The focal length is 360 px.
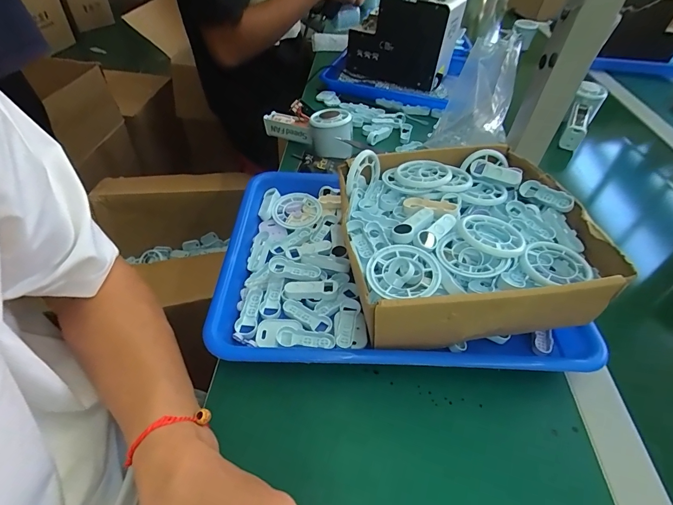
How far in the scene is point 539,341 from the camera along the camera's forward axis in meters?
0.321

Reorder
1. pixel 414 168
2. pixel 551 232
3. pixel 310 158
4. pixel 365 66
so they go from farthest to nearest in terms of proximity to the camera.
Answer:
pixel 365 66
pixel 310 158
pixel 414 168
pixel 551 232

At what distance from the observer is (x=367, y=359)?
0.286m

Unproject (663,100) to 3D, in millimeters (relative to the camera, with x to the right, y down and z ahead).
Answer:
(715, -331, 795)

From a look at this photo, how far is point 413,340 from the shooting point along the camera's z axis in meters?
0.292

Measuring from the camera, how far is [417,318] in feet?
0.883

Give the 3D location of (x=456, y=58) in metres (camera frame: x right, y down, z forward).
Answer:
(0.256, -0.414, 0.777)

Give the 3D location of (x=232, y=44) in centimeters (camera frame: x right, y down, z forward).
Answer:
(-19.9, -40.0, 69.9)

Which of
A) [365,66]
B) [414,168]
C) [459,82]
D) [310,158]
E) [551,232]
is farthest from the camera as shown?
[365,66]

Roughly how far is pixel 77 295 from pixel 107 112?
114.0 cm

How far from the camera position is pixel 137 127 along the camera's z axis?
50.26 inches

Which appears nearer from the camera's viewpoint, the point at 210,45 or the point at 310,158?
the point at 310,158

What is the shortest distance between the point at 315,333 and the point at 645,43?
1.067m

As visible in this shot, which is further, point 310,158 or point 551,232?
point 310,158

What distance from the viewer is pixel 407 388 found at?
11.80 inches

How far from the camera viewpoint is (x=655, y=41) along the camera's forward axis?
2.783ft

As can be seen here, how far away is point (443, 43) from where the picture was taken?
2.044 ft

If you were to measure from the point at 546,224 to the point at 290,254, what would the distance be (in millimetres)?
247

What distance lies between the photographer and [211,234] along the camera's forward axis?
2.930 feet

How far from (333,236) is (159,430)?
0.245 metres

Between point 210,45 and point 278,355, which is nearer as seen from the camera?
point 278,355

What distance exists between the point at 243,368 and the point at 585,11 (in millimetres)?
452

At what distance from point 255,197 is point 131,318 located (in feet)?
0.694
